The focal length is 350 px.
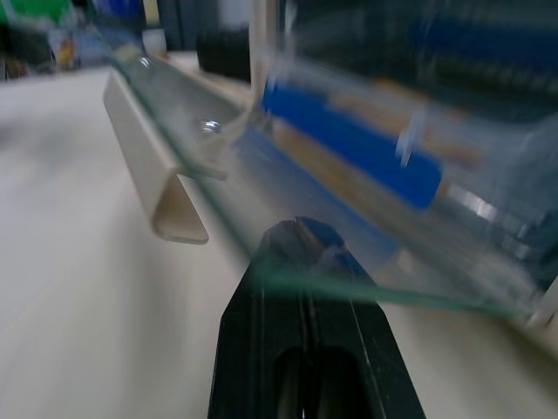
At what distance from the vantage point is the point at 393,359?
5.8 centimetres

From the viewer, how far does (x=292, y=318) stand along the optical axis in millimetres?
62

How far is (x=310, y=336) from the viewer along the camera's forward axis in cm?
5.9

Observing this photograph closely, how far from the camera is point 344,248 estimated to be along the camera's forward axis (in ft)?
0.263

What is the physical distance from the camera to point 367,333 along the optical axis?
0.197 ft

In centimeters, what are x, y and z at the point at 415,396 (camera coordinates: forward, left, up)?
(5.5, -2.3, -3.0)

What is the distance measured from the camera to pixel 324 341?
0.058m

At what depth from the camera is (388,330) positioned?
0.063 metres

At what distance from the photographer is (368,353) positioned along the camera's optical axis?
57 millimetres

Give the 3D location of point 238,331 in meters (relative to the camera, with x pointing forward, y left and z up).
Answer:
(0.060, 0.006, -0.021)

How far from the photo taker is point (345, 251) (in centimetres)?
7.9
